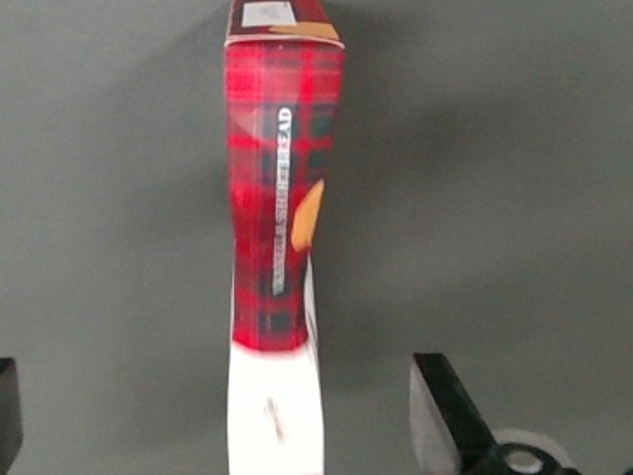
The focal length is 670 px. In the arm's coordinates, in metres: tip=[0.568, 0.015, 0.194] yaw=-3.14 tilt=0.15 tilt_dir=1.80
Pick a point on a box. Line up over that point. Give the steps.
Box: pixel (281, 222)
Spot straight below the gripper: (219, 137)
Gap right in the picture ≈ 0.024 m
Gap up in the picture ≈ 0.000 m
Picture right, in the arm's axes = (cos(yaw), sin(yaw)) = (cos(-3.14), sin(-3.14)) = (-1.000, -0.002)
Picture up, in the arm's axes = (-sin(yaw), cos(yaw)) = (0.002, -1.000)
Move = gap right * picture right + gap up * picture up = 0.024 * (-1.000, -0.002) + 0.000 * (0.002, -1.000) = (-0.024, 0.000) m
Target = tip + move = (0.568, 0.015) + (-0.024, 0.000) = (0.544, 0.015) m
Length of the move = sqrt((-0.024)^2 + 0.000^2) = 0.024 m
Lined up before the move (within 0.02 m)? 0.024 >= 0.02, so no
